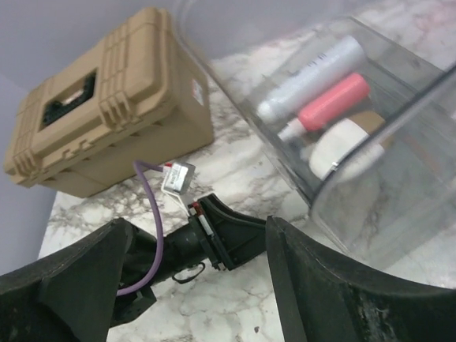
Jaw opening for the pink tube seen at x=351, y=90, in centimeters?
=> About 3.3cm.
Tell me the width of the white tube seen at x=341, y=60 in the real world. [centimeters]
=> About 4.1cm.
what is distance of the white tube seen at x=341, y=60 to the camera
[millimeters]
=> About 377mm.
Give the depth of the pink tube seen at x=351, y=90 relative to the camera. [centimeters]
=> About 36.9cm.
